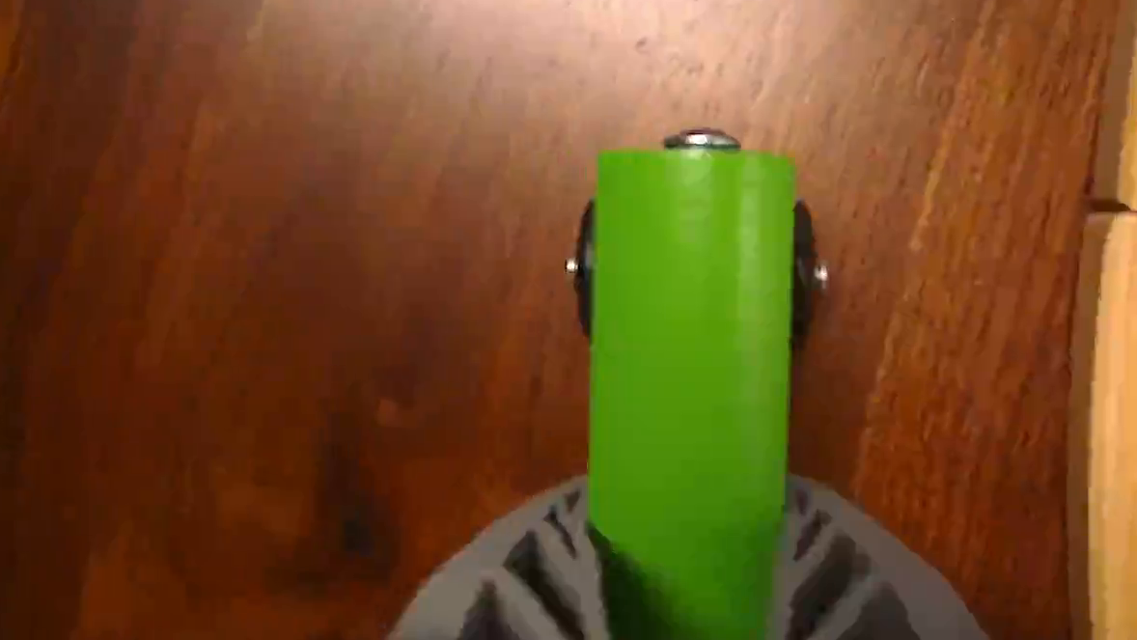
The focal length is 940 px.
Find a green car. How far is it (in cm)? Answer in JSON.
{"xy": [690, 356], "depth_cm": 10.4}
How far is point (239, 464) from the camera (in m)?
0.14
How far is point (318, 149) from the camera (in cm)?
13.5
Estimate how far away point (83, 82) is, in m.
0.14
